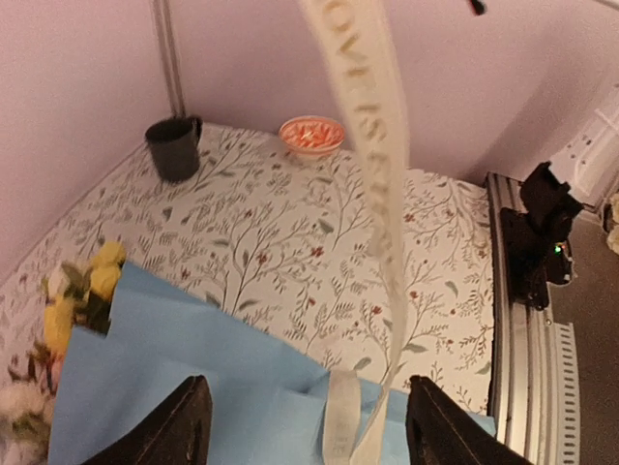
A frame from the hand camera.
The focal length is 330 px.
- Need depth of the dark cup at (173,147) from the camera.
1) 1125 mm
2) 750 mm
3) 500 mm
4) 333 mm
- 3
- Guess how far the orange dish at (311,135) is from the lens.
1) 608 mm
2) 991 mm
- 1
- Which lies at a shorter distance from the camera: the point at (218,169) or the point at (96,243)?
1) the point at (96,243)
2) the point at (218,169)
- 1
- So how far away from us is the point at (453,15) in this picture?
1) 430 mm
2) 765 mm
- 1
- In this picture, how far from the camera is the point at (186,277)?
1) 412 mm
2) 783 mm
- 1
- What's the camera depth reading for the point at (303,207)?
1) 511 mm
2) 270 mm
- 1
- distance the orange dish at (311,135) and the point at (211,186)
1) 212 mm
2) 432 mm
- 1
